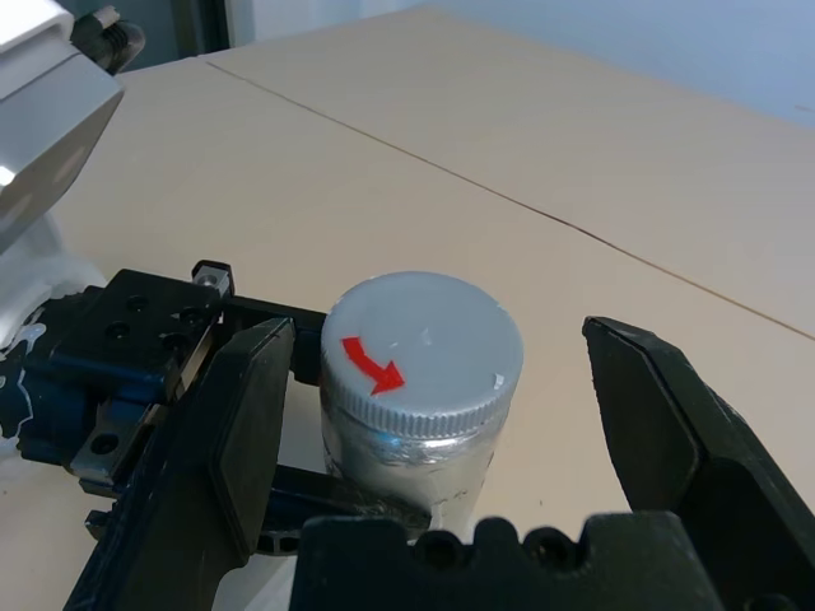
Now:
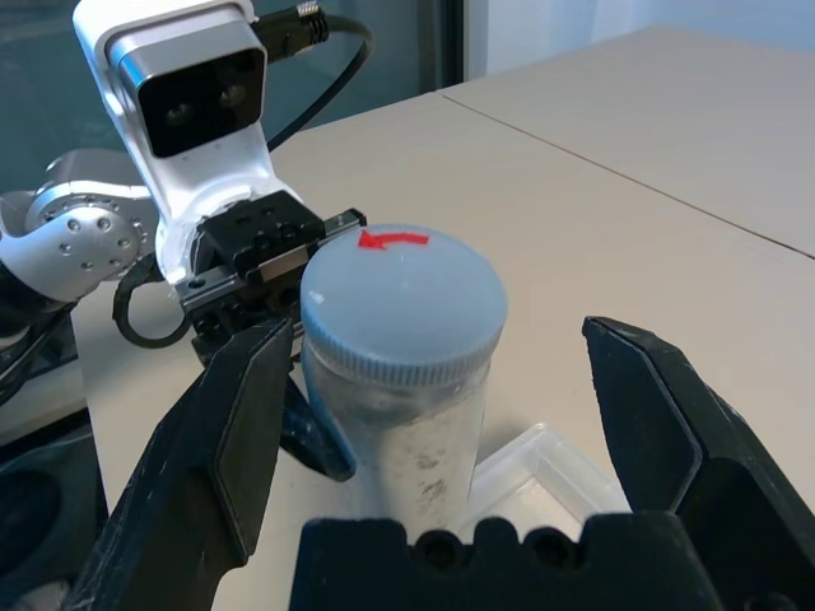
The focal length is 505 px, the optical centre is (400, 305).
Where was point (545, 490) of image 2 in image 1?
hidden
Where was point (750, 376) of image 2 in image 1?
[561, 359]
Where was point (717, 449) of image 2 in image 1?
on the gripper
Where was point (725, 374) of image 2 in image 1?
[540, 361]
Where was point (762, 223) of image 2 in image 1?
[542, 203]
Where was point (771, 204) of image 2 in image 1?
[546, 184]
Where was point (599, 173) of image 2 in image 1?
[391, 155]
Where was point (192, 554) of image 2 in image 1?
on the gripper
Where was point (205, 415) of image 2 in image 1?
on the gripper
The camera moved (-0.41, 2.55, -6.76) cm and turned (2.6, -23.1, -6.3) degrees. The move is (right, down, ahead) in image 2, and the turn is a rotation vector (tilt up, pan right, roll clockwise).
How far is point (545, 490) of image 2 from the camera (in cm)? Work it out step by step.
In image 1: hidden, so can't triangulate
Depth ≈ 31.4 cm
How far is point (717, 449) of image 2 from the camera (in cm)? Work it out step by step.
In image 1: it moves with the camera, so can't triangulate
Depth ≈ 7.7 cm
